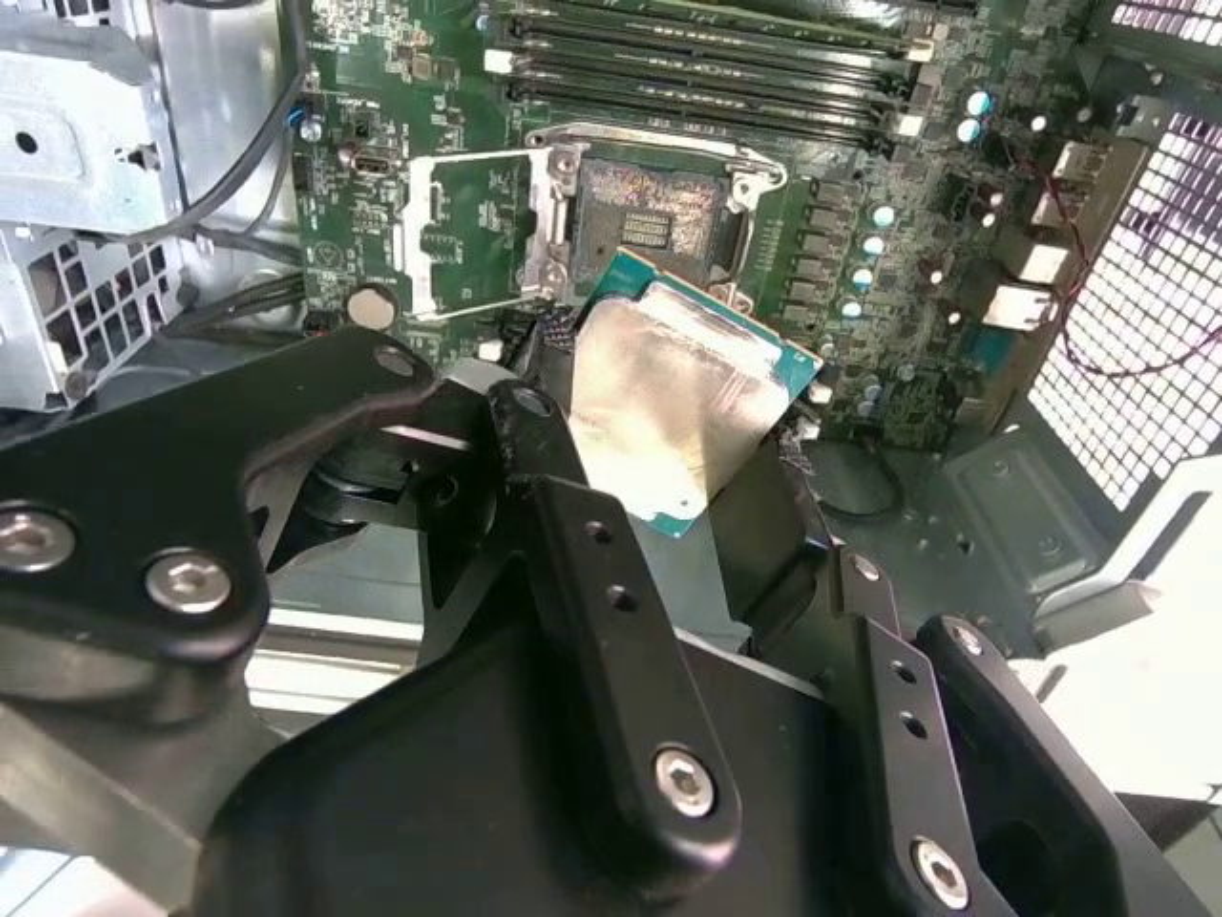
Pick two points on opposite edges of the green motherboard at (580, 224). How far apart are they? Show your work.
Actual span ≈ 28.6 cm
Edges: (302, 224), (1003, 224)
Apparent span = 1003 - 302 = 701 px
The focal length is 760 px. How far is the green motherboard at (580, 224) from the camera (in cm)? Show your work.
Depth = focal length * actual span / apparent span = 760 * 28.6 / 701 = 31.0 cm
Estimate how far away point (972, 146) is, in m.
0.287
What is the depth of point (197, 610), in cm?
5.9
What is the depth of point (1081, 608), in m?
0.242
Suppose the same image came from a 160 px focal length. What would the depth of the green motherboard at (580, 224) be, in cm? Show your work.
Depth = focal length * actual span / apparent span = 160 * 28.6 / 701 = 6.5 cm
